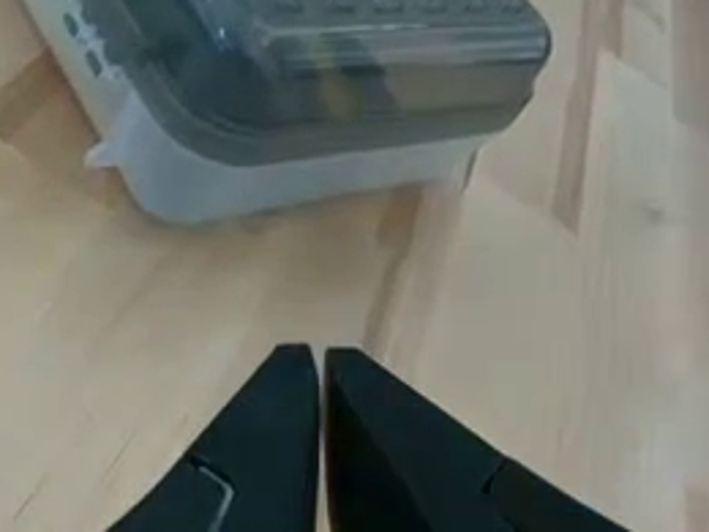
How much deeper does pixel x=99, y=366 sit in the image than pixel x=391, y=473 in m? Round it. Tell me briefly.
Approximately 0.11 meters.
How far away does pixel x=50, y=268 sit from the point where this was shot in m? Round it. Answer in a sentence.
I'd estimate 0.19 meters.
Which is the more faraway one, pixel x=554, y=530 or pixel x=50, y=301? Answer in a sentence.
Pixel x=50, y=301 lies farther out.
